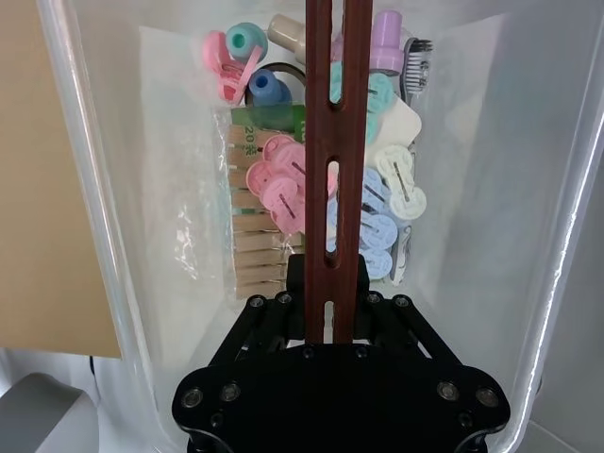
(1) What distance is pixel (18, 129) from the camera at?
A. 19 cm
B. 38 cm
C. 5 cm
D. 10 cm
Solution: B. 38 cm
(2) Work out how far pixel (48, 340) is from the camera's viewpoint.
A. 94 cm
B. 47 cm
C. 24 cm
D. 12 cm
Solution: B. 47 cm
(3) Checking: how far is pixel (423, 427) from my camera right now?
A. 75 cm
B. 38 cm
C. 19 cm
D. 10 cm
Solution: D. 10 cm
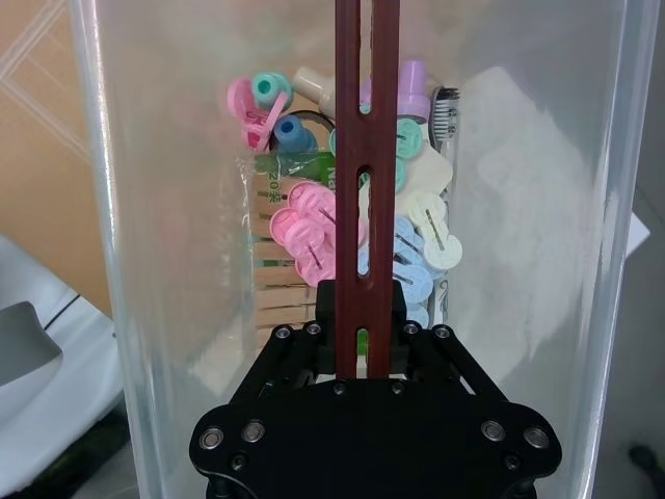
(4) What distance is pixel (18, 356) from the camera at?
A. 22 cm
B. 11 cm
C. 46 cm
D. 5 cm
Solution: C. 46 cm
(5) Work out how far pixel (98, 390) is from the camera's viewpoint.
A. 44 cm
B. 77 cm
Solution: B. 77 cm
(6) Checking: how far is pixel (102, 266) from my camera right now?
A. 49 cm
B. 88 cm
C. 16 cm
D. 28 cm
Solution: A. 49 cm
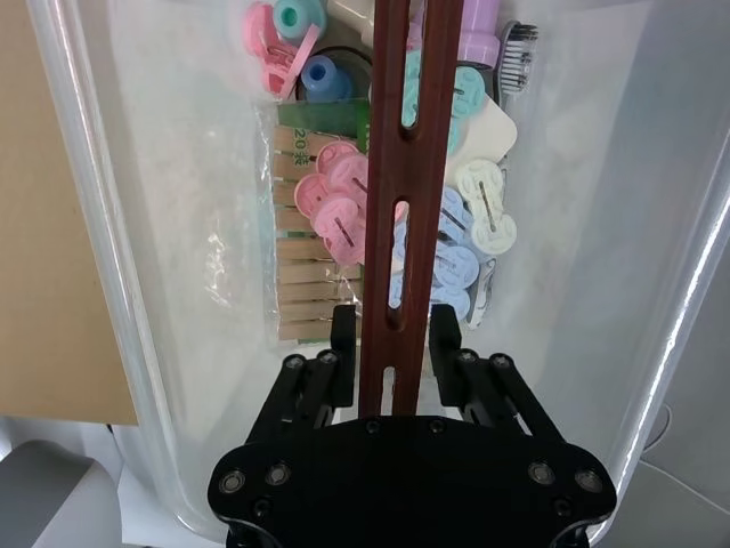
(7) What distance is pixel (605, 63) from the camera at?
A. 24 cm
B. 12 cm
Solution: A. 24 cm
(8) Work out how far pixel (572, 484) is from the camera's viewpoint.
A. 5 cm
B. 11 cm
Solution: B. 11 cm
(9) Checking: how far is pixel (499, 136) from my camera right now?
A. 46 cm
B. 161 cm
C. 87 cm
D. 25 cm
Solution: D. 25 cm
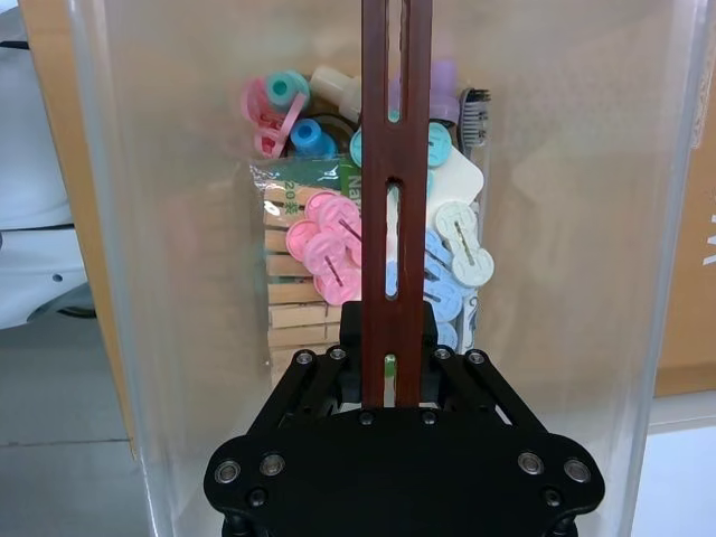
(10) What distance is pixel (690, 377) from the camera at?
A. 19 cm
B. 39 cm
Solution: B. 39 cm
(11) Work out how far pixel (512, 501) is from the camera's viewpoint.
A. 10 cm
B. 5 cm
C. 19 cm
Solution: A. 10 cm
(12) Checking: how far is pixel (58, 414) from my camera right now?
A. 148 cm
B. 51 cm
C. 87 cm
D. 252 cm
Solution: C. 87 cm
